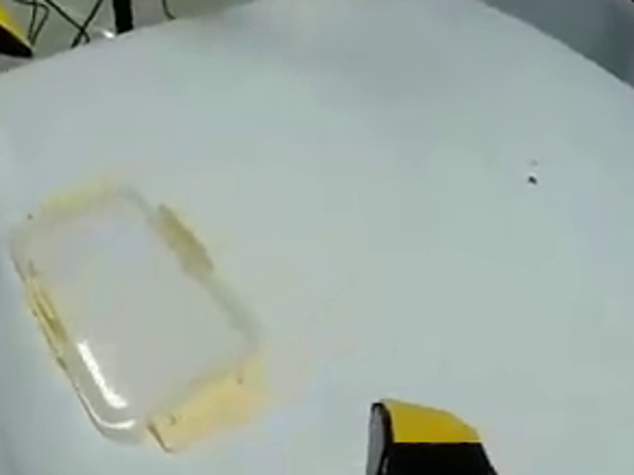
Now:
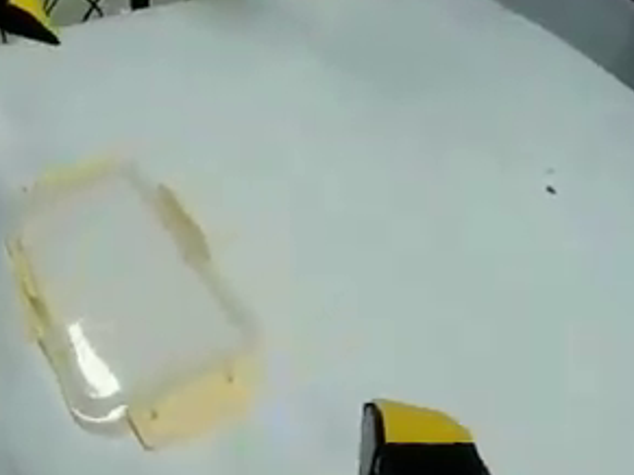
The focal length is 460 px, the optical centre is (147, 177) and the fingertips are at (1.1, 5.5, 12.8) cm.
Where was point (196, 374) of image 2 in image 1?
[209, 380]
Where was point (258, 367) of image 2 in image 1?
[264, 369]
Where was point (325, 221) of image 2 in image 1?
[318, 227]
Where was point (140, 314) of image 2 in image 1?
[149, 328]
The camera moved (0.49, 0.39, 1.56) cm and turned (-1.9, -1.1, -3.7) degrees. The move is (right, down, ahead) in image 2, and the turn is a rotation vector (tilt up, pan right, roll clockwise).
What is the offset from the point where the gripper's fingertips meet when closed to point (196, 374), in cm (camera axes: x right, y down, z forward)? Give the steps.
Same point in image 1: (209, 380)
Lens distortion: too large to triangulate
Depth ≈ 21.8 cm
Right of the camera ≈ 2.5 cm
Down from the camera ≈ 10.1 cm
Offset = (right, down, depth) - fingertips = (2.5, 10.1, 21.8) - (1.1, 5.5, 12.8) = (1.4, 4.6, 9.0) cm
If I closed now, would that point be between the fingertips? no
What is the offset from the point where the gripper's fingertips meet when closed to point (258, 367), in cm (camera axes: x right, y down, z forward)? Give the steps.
Same point in image 1: (264, 369)
Lens distortion: too large to triangulate
Depth ≈ 21.9 cm
Right of the camera ≈ 5.7 cm
Down from the camera ≈ 9.8 cm
Offset = (right, down, depth) - fingertips = (5.7, 9.8, 21.9) - (1.1, 5.5, 12.8) = (4.6, 4.3, 9.1) cm
If I closed now, would that point be between the fingertips? no
